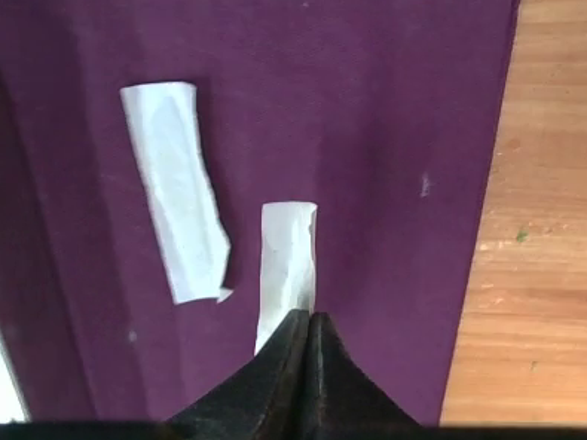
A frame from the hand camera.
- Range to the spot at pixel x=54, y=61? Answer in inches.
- 6.3 in
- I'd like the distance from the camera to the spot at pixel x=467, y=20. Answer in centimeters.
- 14.7 cm
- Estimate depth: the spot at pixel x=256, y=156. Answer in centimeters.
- 16.8 cm
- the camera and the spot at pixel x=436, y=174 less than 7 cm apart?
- Nope
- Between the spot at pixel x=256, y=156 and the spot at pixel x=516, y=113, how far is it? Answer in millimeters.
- 74 mm
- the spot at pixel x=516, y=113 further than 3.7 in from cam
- Yep
